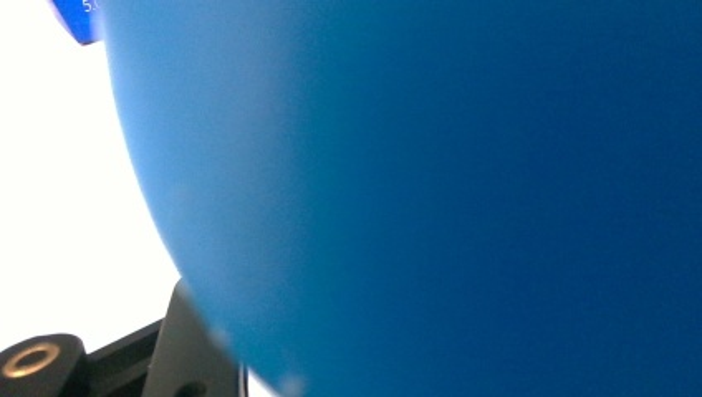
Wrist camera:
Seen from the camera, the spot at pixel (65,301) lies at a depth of 0.17 m.
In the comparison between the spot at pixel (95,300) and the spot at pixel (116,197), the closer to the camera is the spot at pixel (95,300).
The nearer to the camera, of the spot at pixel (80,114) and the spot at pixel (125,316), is the spot at pixel (125,316).
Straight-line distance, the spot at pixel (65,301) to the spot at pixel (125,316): 0.03 m.
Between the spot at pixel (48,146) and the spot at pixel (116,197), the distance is 0.08 m.
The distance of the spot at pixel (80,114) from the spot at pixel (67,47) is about 0.13 m.
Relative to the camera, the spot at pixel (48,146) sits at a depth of 0.25 m.
